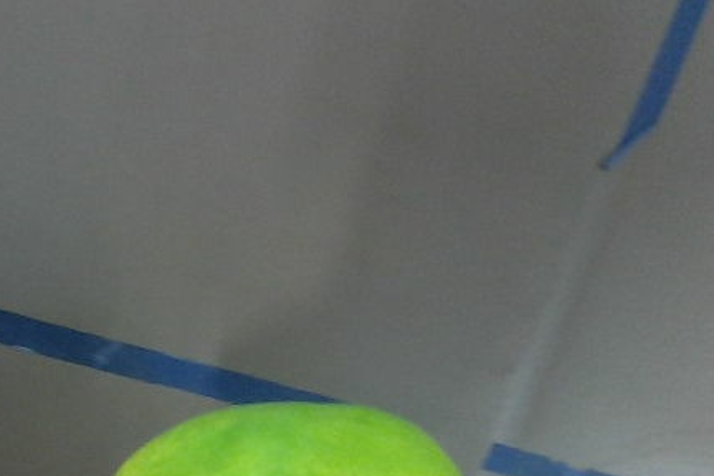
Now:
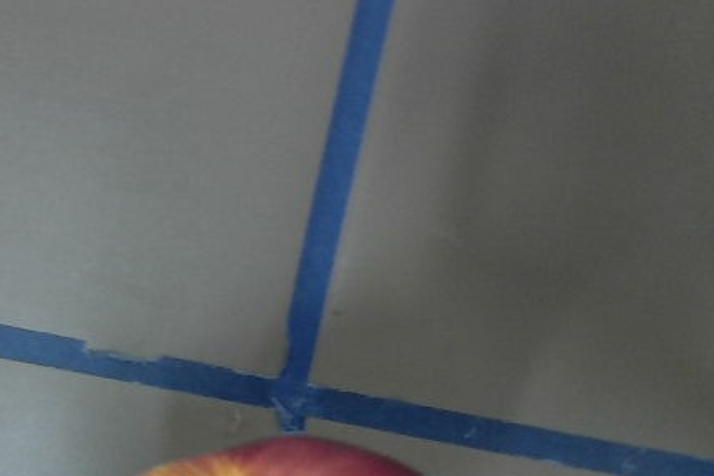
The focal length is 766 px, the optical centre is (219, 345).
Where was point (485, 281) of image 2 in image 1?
out of view
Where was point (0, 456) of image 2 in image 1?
out of view
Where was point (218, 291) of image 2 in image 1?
out of view
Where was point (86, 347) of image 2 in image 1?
out of view
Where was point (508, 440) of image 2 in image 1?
out of view
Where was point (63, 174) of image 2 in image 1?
out of view
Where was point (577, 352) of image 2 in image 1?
out of view
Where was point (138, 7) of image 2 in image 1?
out of view
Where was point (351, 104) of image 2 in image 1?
out of view
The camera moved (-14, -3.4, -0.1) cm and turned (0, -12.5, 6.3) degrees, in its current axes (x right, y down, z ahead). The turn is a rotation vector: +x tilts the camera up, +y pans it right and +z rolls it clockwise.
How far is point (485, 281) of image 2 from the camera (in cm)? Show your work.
Match in image 1: out of view, so can't triangulate
Depth by eye: about 21.8 cm
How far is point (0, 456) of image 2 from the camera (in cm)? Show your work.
Match in image 1: out of view, so can't triangulate
Depth by eye: about 23.1 cm
